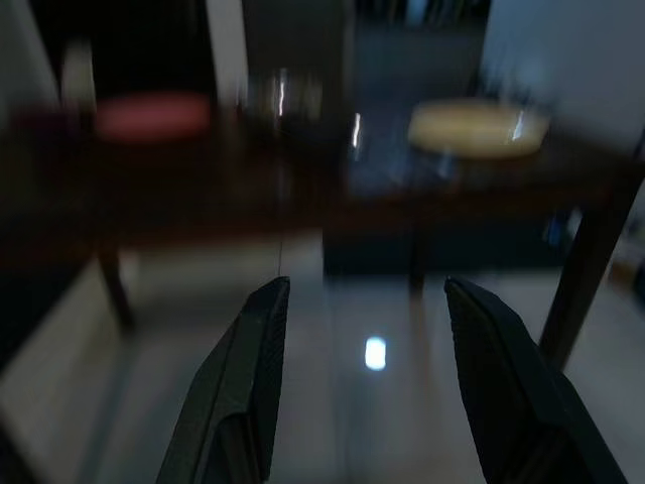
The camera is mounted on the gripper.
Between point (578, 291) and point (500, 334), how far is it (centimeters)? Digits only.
65.4

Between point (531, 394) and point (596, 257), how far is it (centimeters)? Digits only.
62.5

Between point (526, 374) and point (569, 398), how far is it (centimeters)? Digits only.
0.7

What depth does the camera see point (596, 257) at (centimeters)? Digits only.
58.2

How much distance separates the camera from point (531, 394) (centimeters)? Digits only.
6.9

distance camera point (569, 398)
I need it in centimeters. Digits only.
6.9

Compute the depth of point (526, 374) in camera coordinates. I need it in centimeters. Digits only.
7.2

